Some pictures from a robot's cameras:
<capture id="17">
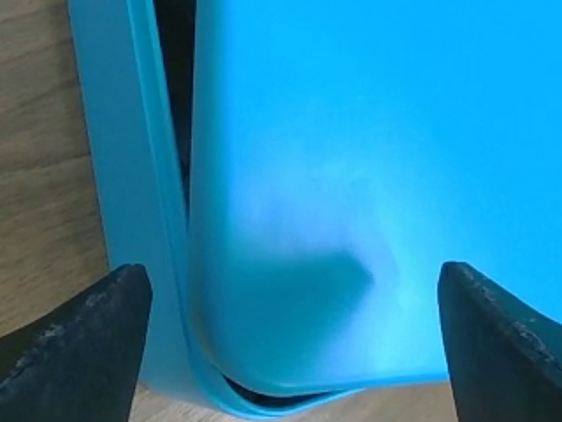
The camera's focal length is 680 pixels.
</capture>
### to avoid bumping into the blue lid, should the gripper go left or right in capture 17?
left

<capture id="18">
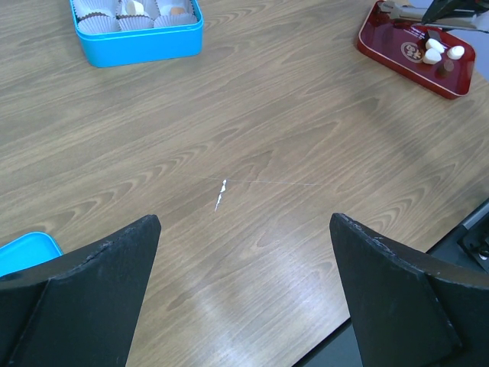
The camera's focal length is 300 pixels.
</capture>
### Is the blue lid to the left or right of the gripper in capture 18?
left

